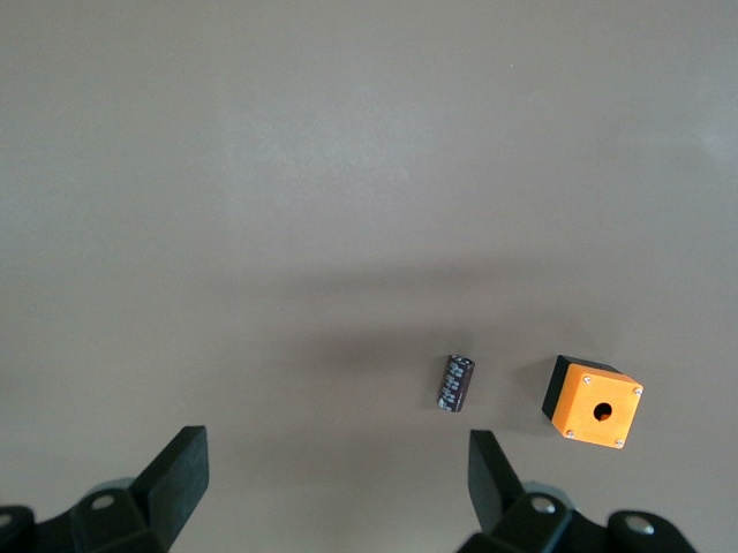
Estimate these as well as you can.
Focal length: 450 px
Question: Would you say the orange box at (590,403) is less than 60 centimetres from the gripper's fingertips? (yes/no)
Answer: Yes

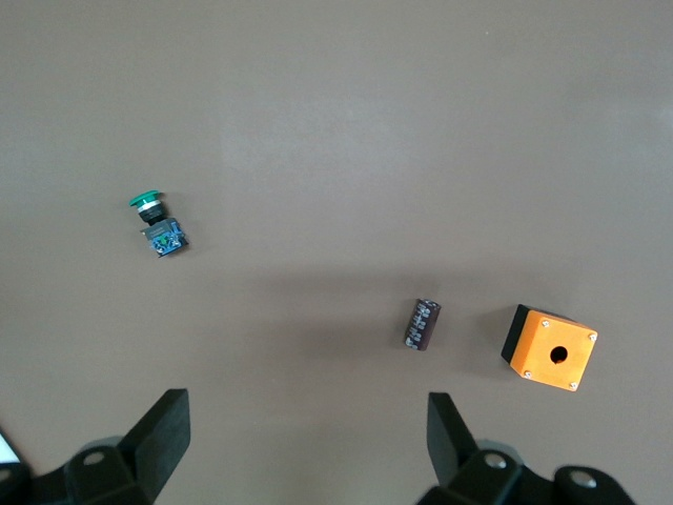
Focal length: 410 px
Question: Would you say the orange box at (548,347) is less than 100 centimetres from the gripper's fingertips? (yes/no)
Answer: Yes

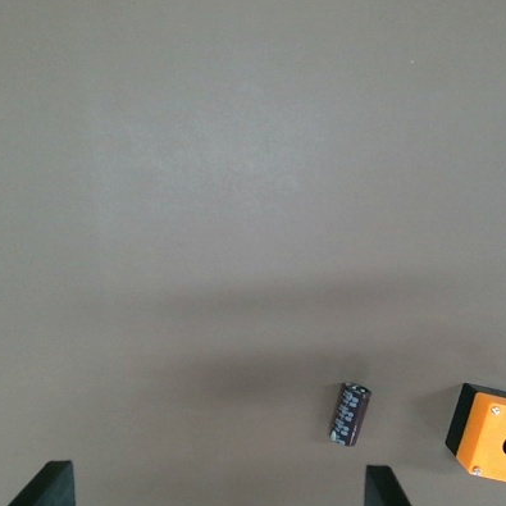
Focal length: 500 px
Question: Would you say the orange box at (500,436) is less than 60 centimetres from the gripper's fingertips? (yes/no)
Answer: Yes

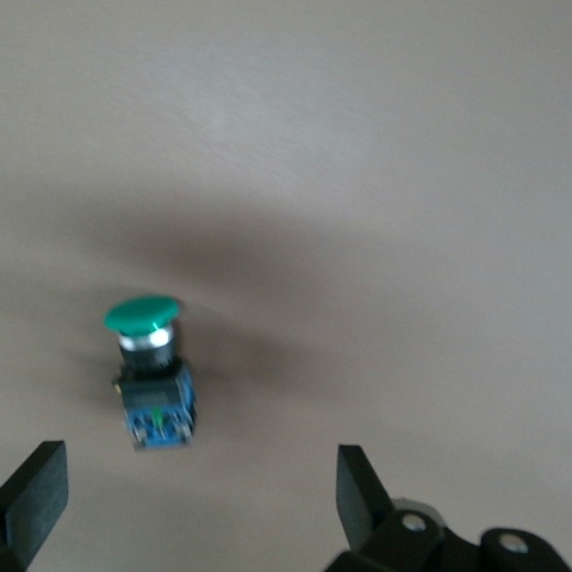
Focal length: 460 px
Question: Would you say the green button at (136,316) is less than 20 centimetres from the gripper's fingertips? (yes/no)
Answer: Yes

